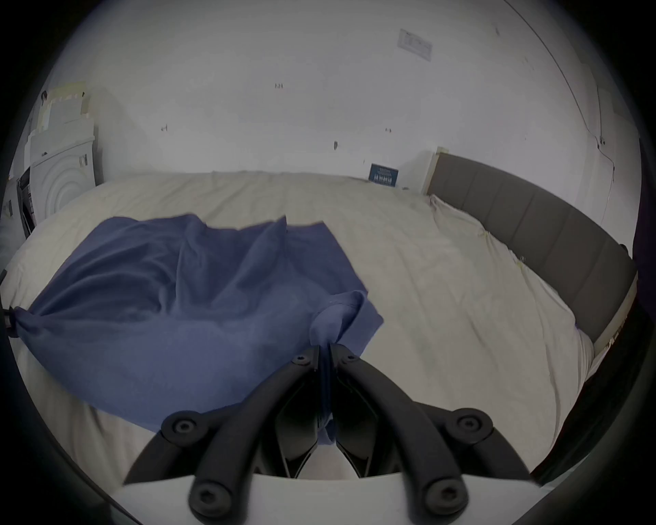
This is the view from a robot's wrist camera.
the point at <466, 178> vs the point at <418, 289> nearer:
the point at <418, 289>
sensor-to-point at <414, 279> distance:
30.3 centimeters
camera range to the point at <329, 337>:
12.0 centimeters
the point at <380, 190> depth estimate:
82.9 centimeters
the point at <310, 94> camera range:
72.4 centimeters
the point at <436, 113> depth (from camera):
81.4 centimeters
